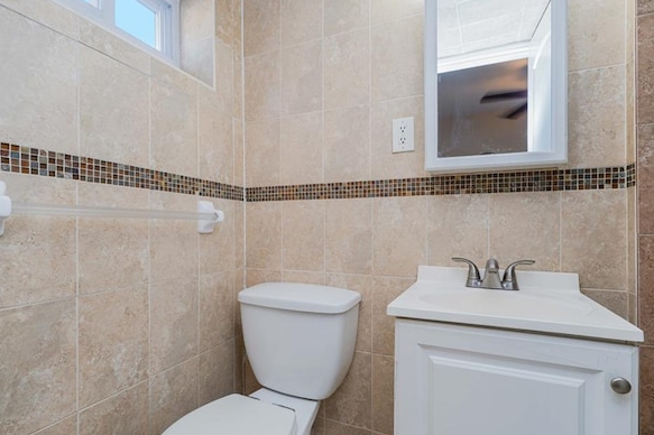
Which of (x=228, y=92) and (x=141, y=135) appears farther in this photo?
(x=228, y=92)

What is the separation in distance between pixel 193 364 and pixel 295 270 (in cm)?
51

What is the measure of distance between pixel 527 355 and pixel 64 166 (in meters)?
1.22

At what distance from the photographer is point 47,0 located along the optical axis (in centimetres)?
86

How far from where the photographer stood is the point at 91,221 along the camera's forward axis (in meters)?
0.94

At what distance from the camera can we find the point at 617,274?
3.19 ft

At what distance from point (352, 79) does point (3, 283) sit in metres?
1.20

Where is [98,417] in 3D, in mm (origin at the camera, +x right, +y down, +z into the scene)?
(-636, 558, 940)

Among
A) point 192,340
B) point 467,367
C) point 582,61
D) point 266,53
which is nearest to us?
point 467,367

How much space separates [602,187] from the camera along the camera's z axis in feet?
3.24

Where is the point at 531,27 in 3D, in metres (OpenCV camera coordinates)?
(0.62, -0.58, 1.02)

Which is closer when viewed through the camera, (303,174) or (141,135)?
(141,135)

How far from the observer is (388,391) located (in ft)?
4.02

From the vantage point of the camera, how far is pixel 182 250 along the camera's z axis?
1.21 metres

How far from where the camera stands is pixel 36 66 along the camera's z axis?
33.0 inches

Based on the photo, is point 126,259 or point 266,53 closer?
point 126,259

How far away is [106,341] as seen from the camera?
0.96m

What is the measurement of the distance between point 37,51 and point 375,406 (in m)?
1.47

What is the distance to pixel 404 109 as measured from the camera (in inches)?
48.1

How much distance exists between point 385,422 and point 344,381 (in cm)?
20

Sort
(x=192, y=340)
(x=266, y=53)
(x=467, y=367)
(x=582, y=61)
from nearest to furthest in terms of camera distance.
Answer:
(x=467, y=367), (x=582, y=61), (x=192, y=340), (x=266, y=53)

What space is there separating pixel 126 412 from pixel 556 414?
1.16m

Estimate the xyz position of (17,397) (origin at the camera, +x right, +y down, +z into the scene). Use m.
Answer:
(-0.71, 0.42, 0.78)
